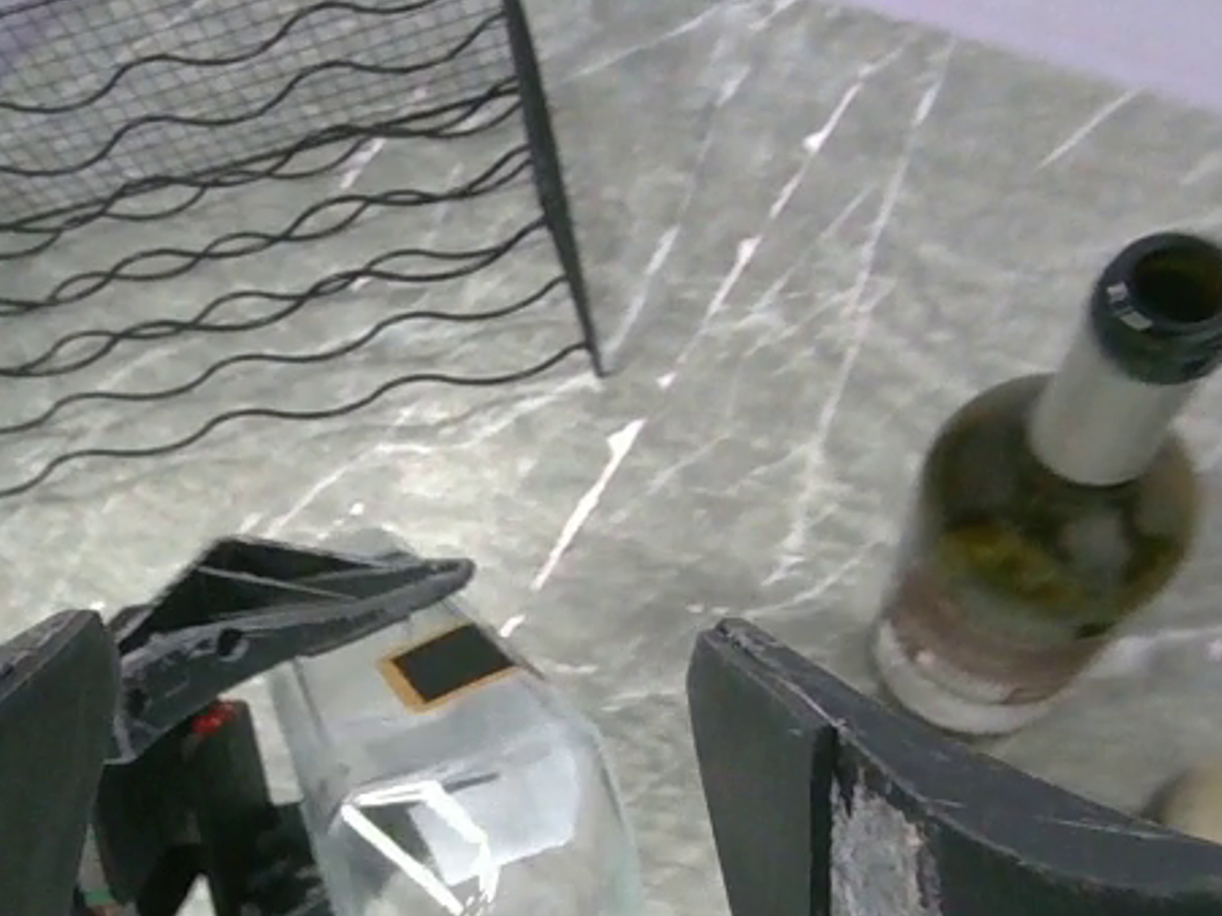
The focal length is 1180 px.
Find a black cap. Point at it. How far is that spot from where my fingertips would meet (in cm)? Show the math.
Where the fingertips would meet: at (401, 641), depth ≈ 14.9 cm
Black cap: at (1171, 296), depth ≈ 24.0 cm
Forward = object depth - fingertip depth = 24.0 - 14.9 = 9.1 cm
Right of the fingertips ≈ 15.5 cm
Down from the fingertips ≈ -5.9 cm
Total distance = sqrt(forward^2 + right^2 + down^2) = sqrt(9.1^2 + 15.5^2 + (-5.9)^2) = 18.9 cm
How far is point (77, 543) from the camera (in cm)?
62.3
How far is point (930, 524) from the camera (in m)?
0.345
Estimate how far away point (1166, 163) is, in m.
0.560
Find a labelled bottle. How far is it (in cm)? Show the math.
Pixel: (461, 808)
Edge pixels: (319, 863), (602, 763)
Size in pixels = sqrt((602 - 319)^2 + (863 - 763)^2) = 300 px
Real size ≈ 6.5 cm
Depth = focal length * real size / size in pixels = 1180 * 6.5 / 300 = 25.6 cm
